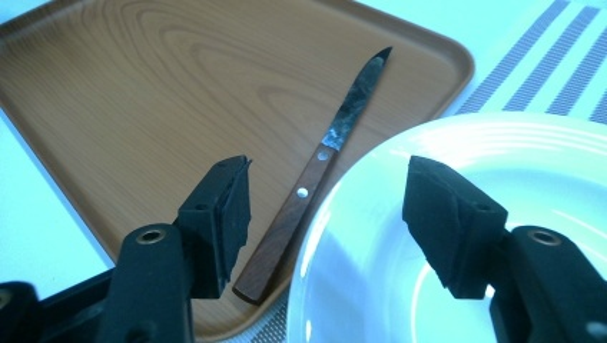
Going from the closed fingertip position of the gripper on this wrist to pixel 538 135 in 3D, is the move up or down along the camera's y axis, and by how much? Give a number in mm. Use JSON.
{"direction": "up", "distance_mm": 27}

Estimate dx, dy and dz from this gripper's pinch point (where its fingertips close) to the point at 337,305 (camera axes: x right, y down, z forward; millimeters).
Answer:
(5, 46, 14)

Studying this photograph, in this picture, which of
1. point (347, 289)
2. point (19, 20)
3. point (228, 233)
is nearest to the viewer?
point (228, 233)

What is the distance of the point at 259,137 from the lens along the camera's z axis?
0.672 feet

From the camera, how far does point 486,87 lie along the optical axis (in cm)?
22.2

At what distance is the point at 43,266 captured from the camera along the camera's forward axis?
6.82 inches

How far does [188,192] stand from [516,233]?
0.17 m

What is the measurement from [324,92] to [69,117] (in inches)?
7.62

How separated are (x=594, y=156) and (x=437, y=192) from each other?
0.12 metres

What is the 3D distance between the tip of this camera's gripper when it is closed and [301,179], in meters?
0.07

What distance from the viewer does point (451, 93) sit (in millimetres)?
210

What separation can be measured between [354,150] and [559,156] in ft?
0.34

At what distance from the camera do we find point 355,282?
13.4 centimetres

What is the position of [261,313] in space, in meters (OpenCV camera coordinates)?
(-0.019, 0.067, 0.147)

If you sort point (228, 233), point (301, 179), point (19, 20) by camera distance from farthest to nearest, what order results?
point (19, 20) → point (301, 179) → point (228, 233)

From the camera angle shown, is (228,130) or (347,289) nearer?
(347,289)

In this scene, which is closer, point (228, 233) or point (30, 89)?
point (228, 233)

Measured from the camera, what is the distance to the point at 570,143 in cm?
15.2

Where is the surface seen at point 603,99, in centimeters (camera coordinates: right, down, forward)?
(20.0, -4.9, 20.5)

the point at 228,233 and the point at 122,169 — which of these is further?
the point at 122,169

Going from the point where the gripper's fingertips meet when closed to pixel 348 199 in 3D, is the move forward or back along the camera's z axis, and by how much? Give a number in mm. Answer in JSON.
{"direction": "forward", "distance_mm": 33}

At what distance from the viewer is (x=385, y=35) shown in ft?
0.83

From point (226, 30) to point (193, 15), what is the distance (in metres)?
0.05

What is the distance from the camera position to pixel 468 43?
0.809 ft

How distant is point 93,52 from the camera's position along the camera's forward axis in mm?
274

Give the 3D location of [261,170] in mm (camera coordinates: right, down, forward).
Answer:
(-25, -1, 191)

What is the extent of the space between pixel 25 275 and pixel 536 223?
0.27 m
